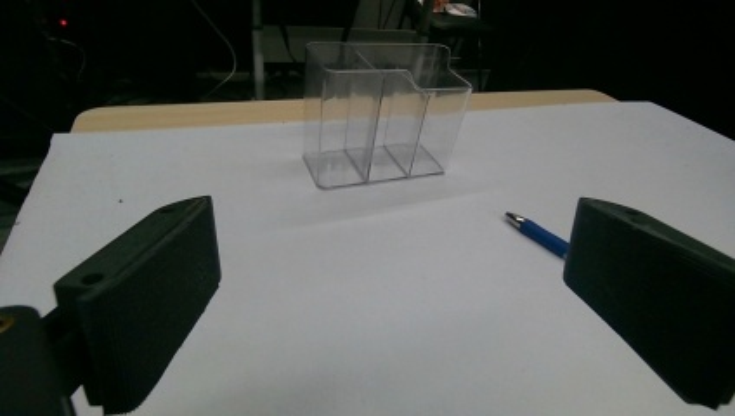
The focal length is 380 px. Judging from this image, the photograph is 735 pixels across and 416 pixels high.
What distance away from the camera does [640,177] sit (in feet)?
1.36

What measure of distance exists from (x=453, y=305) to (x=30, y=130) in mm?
1514

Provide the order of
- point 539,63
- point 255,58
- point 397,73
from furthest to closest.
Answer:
point 255,58 → point 539,63 → point 397,73

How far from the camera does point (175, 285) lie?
75 mm

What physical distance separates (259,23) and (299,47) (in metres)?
0.20

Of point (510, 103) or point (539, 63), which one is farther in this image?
point (539, 63)

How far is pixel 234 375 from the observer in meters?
0.19

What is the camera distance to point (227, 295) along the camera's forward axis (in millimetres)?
228

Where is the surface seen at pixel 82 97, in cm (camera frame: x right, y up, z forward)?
(-108.5, 42.0, 141.9)

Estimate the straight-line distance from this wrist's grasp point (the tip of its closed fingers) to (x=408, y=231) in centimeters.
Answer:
18.5

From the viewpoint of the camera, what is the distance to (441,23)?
5.590ft

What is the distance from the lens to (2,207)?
43.54 inches

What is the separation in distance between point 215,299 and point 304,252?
0.07 m

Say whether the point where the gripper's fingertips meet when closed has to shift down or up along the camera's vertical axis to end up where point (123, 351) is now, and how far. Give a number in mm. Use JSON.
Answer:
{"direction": "down", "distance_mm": 21}

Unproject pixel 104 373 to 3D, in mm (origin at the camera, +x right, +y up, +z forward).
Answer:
(-42, -26, 59)

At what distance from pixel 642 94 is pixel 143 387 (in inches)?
57.01

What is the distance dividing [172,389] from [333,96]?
0.21m

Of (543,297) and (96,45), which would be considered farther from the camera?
(96,45)

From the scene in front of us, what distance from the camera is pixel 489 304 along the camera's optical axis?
0.25 meters

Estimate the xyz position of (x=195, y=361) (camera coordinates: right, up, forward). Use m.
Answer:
(-0.089, -0.080, 0.194)

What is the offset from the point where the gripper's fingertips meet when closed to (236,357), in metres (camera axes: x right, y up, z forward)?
(-0.079, -0.077, 0.087)

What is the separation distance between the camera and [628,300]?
0.08m

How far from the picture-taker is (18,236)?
0.790 feet

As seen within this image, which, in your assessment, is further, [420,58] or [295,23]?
[295,23]

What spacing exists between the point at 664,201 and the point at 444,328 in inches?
12.09

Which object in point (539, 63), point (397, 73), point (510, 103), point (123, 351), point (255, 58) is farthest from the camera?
point (255, 58)

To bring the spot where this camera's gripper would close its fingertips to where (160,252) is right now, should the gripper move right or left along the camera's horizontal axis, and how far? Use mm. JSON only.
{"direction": "left", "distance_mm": 48}
